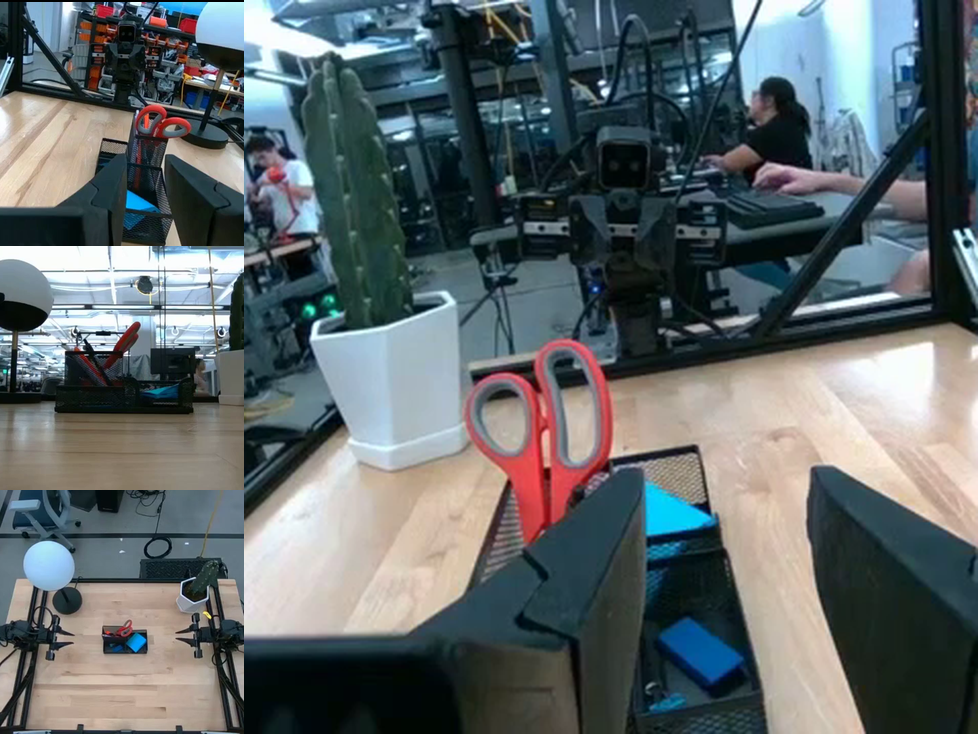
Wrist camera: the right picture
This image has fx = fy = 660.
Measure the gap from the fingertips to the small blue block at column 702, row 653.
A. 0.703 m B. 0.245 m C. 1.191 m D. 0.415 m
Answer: B.
